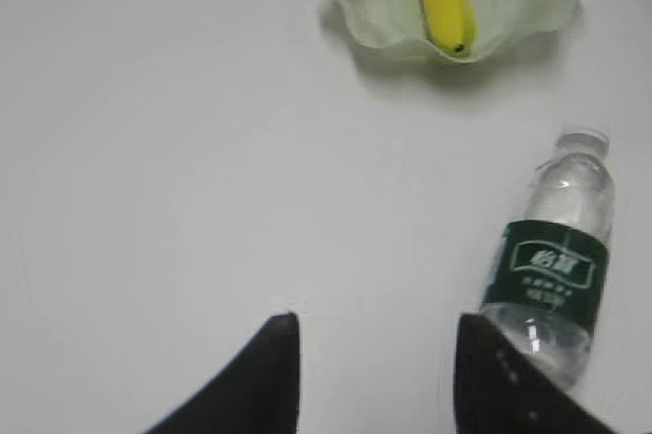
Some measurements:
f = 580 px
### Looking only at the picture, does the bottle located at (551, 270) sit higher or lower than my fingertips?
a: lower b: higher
b

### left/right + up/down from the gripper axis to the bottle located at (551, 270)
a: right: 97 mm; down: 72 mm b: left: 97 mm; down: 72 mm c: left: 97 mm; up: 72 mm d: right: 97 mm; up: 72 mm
a

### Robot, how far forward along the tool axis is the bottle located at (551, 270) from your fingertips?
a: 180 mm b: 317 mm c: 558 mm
a

